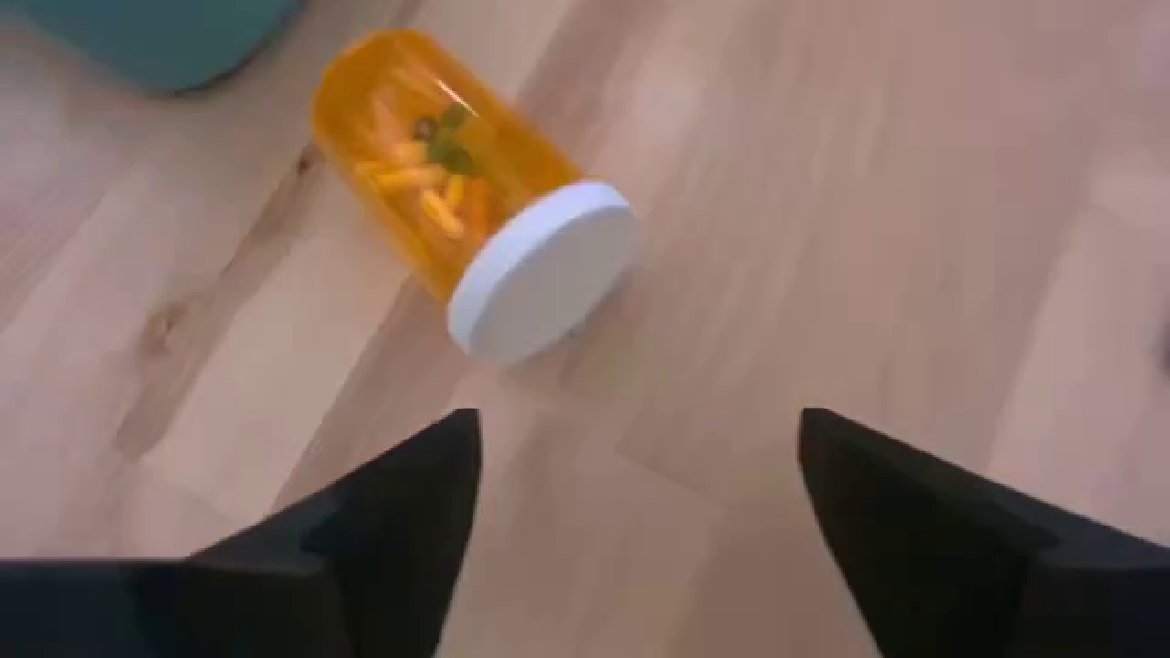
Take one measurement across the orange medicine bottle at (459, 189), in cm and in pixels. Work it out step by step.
Physical size: about 3.7 cm
Opposite edges: (392, 236), (538, 135)
Size in the image = sqrt((538 - 392)^2 + (236 - 135)^2) = 178 px
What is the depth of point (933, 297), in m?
0.141
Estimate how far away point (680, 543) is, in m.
0.134
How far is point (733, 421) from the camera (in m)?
0.138
